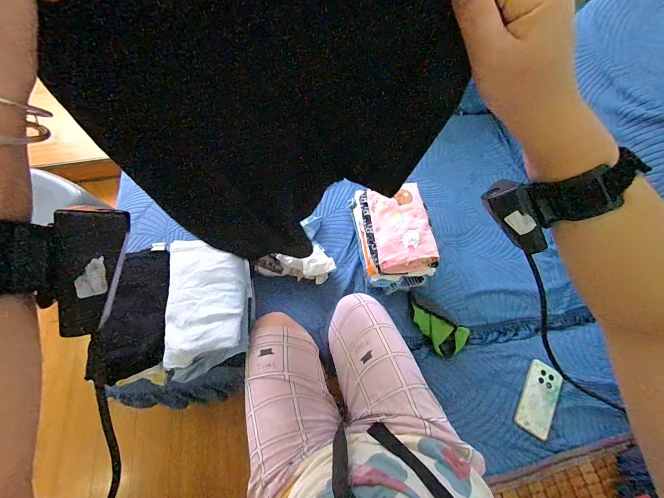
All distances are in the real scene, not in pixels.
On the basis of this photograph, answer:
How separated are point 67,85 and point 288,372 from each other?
0.55 meters

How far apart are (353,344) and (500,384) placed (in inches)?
15.48

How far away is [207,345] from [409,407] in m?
0.40

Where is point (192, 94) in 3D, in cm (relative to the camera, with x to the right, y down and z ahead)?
(-13.3, -14.8, 29.0)

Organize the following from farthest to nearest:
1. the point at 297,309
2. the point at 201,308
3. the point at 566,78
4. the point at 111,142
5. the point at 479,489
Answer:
the point at 297,309 → the point at 201,308 → the point at 479,489 → the point at 111,142 → the point at 566,78

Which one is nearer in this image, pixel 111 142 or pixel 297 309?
pixel 111 142

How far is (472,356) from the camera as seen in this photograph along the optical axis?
30.31 inches

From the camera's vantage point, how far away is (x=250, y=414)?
1.927 ft

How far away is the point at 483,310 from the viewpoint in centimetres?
82.3

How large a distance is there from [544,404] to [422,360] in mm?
294

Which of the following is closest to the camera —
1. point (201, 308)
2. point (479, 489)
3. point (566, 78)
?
point (566, 78)

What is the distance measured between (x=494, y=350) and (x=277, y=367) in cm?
55.2

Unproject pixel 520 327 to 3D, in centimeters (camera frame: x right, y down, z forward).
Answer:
(50.1, 20.8, 80.8)

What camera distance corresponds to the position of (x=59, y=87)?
0.22m

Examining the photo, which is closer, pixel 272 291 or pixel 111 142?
pixel 111 142

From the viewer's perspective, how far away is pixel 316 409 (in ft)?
1.96

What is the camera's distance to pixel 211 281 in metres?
0.66

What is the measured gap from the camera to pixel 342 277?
83.3 cm

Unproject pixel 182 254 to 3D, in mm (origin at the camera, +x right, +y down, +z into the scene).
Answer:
(-335, 11, 683)

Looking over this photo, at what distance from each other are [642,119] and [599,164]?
31.65 inches

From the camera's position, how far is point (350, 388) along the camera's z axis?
0.65 m

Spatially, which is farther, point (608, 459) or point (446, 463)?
point (608, 459)

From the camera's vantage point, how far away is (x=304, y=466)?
0.51 m
